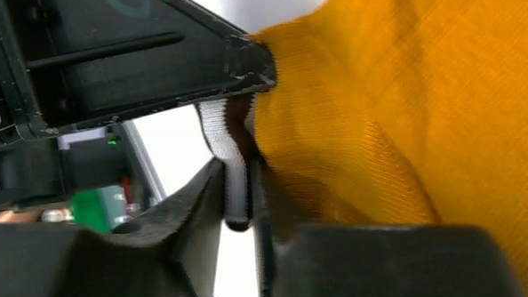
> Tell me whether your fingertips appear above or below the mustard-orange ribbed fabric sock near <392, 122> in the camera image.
below
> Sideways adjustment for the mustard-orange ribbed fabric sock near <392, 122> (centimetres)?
4.2 centimetres right
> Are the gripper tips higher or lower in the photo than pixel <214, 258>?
higher
